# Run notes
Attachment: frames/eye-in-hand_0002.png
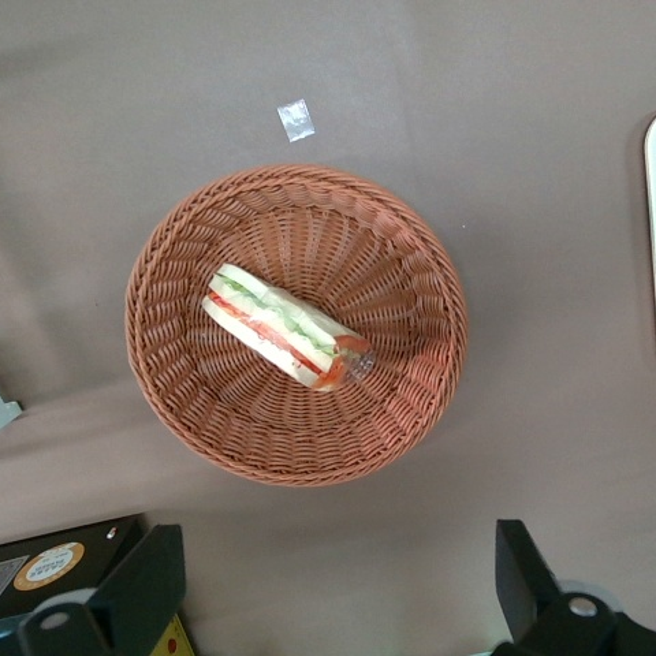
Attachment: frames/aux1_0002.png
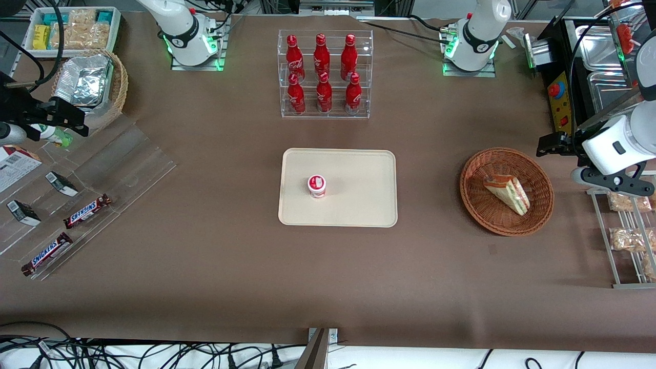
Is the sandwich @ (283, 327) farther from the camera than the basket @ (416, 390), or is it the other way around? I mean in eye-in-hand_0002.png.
The basket

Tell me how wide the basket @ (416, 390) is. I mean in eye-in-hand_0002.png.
11.6 in

